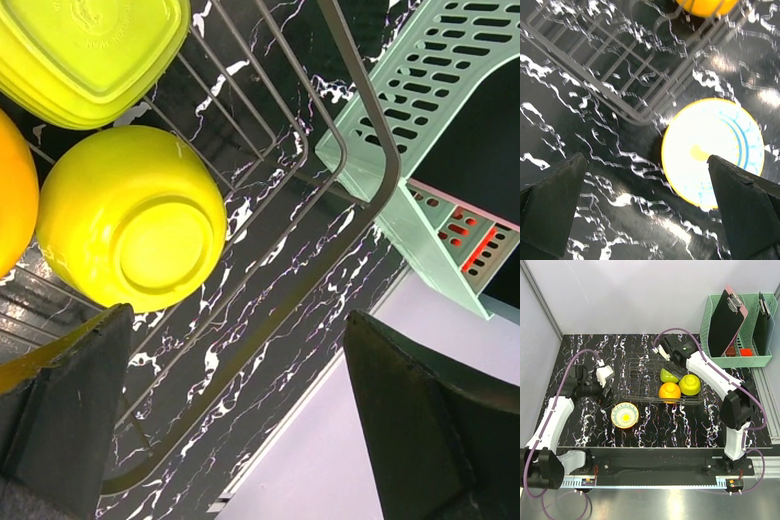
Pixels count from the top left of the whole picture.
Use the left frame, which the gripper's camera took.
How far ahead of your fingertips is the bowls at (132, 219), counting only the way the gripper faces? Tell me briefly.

Roughly 7.0 cm.

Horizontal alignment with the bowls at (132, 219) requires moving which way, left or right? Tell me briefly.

From what I can see, left.

